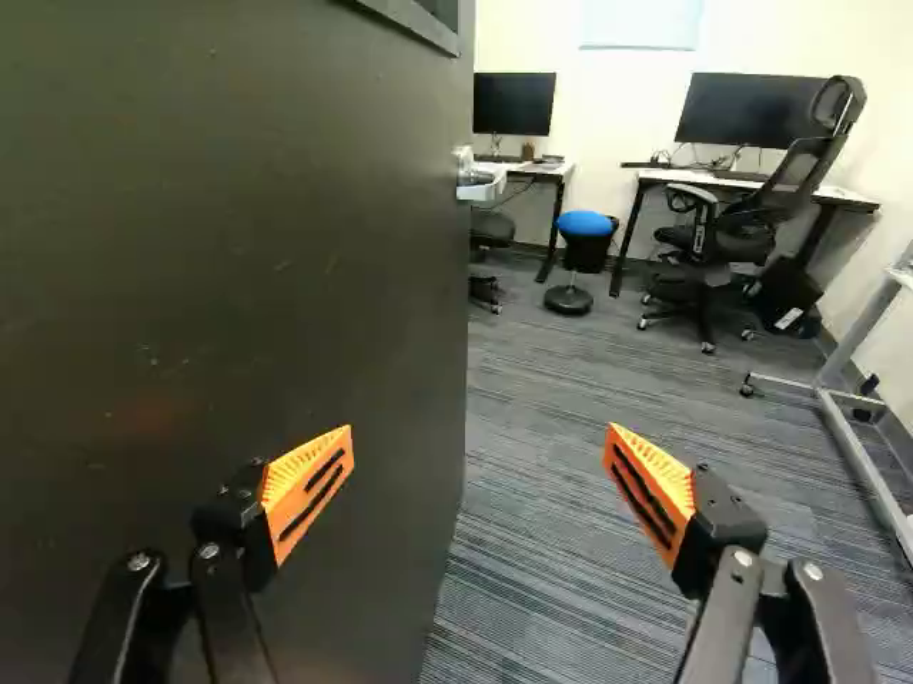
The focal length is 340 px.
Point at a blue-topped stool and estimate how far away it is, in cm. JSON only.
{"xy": [588, 231], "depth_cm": 188.6}
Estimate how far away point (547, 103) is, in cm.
231.8
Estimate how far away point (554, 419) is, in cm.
148.1
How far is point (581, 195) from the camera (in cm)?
274.9
